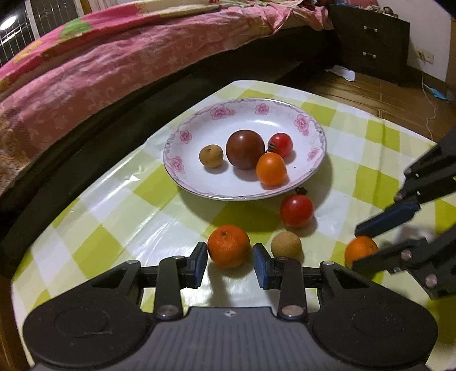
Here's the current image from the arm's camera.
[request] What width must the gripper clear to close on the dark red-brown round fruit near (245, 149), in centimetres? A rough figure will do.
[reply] 4 cm
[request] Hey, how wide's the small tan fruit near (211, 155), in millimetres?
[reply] 27 mm
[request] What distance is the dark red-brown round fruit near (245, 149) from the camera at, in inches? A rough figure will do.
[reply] 8 in
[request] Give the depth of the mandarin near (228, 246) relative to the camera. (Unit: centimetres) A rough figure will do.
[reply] 15 cm
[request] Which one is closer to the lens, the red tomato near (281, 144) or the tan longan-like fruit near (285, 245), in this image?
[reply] the tan longan-like fruit
